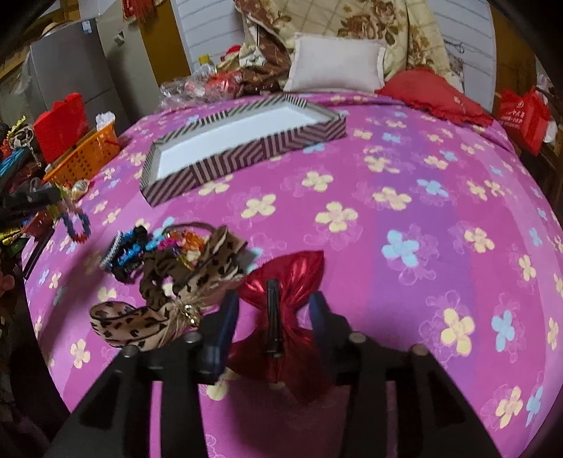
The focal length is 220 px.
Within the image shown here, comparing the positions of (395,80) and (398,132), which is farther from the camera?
(395,80)

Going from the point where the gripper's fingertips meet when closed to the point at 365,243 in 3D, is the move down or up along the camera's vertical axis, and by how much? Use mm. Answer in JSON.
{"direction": "up", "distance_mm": 34}

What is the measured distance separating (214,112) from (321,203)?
552 millimetres

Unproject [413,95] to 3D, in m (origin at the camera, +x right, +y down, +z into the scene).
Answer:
(0.420, -0.430, 0.421)

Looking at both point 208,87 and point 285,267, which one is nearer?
point 285,267

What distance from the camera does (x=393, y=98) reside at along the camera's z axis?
45.5 cm

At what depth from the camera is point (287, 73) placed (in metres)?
0.722

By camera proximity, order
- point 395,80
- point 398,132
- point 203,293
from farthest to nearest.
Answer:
point 395,80
point 398,132
point 203,293

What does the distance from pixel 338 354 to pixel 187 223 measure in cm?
21.1

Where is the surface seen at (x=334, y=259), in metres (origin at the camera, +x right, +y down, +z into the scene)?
(0.052, 0.015, 0.174)

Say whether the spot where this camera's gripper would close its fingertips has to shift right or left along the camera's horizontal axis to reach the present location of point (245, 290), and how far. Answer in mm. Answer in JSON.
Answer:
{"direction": "left", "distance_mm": 19}

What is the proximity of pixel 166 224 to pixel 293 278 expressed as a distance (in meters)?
0.182

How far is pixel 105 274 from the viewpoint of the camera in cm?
20.8

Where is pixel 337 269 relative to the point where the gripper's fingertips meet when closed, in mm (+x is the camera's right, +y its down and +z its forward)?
(52, -14, 38)

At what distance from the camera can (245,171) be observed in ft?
0.940

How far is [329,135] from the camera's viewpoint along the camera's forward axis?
0.300m

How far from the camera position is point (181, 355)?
6.6 cm

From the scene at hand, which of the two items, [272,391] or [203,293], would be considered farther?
[203,293]

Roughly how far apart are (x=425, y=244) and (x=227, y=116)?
0.451m

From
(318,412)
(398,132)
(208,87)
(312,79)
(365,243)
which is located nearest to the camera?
(318,412)

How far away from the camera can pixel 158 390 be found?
12.0 cm

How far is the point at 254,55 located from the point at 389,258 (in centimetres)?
106.6

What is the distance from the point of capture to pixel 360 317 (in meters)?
0.138

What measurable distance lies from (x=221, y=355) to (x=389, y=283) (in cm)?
13.6

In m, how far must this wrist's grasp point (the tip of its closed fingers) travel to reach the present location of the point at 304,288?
0.023

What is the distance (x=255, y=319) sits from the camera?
0.149 meters

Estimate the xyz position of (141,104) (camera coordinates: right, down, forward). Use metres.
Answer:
(-1.079, -1.131, 1.280)
